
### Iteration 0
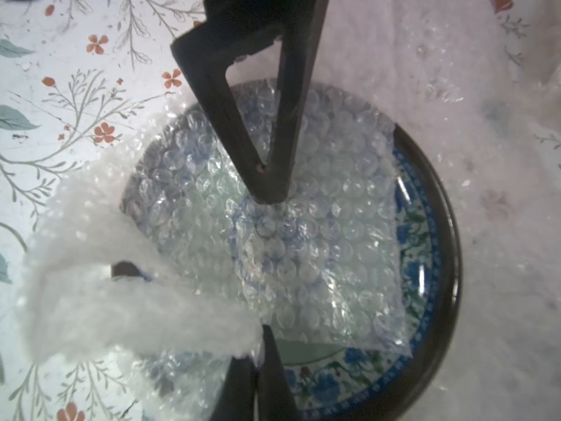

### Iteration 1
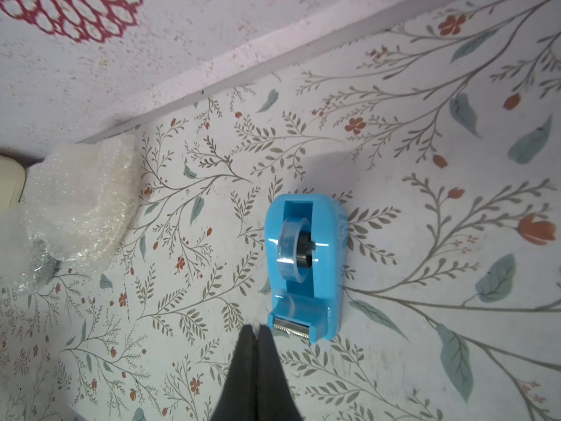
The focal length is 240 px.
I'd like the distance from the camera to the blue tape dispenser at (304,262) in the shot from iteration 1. About 16.5 cm from the camera.
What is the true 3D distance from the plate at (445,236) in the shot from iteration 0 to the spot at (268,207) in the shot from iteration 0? approx 8.7 cm
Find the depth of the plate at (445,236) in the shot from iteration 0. It's about 12.4 cm away.
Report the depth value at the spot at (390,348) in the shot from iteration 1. It's about 17.6 cm away.
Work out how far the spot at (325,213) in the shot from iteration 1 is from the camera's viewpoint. The spot at (325,213) in the shot from iteration 1 sits about 16.3 cm away.
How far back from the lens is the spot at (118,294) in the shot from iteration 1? I'd say 29.2 cm.
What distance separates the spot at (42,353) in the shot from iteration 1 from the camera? The depth is 34.2 cm.
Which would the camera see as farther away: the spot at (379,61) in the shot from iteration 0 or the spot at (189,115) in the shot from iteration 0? The spot at (379,61) in the shot from iteration 0, by depth.
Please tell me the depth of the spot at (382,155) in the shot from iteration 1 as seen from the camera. Roughly 19.5 cm.
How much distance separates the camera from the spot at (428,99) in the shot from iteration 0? 14.9 cm.
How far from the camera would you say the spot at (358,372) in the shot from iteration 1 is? Close to 18.1 cm.
